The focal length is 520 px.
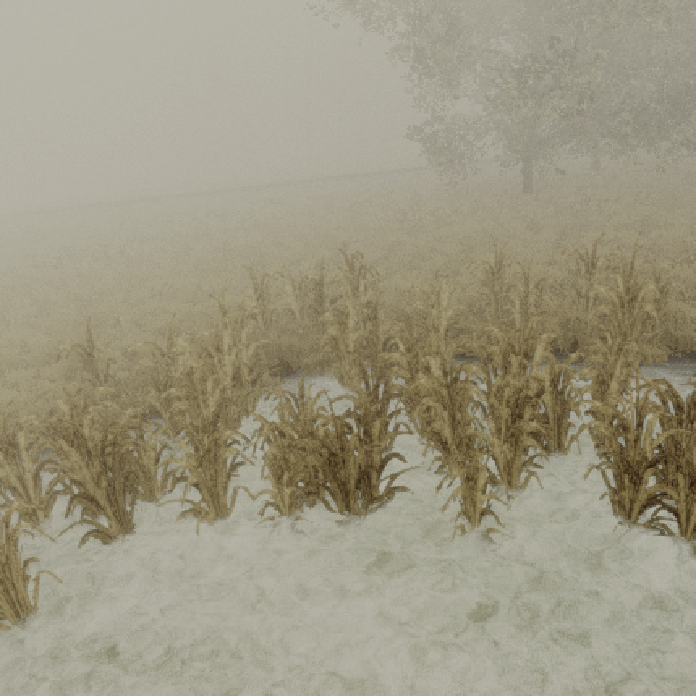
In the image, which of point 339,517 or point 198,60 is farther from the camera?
point 198,60

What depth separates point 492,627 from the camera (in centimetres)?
488

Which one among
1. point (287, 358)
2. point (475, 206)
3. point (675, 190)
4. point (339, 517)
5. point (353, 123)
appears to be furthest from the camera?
point (353, 123)

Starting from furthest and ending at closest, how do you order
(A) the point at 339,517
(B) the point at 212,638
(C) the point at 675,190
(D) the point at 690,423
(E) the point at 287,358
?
(C) the point at 675,190
(E) the point at 287,358
(A) the point at 339,517
(B) the point at 212,638
(D) the point at 690,423

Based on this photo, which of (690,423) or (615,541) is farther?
(615,541)

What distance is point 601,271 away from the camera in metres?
8.39

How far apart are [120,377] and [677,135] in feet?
66.7

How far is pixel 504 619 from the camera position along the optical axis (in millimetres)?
4921

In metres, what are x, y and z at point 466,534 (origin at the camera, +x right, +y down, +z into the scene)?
(1.21, 1.87, 5.27)

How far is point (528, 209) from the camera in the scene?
18510 millimetres

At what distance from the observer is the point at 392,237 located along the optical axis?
52.9 feet

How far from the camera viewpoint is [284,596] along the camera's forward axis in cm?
552

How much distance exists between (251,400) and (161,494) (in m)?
1.89

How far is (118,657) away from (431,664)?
9.51 ft

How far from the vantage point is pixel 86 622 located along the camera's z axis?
544 cm

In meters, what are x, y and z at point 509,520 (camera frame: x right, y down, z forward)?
(1.85, 1.95, 5.92)

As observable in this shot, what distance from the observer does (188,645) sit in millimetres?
5147

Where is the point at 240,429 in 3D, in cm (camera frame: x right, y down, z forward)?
(-162, 122, 804)

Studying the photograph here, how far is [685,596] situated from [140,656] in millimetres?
5111

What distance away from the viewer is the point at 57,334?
1210cm

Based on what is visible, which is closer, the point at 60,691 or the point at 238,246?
the point at 60,691

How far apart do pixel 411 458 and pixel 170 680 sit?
3.64 meters
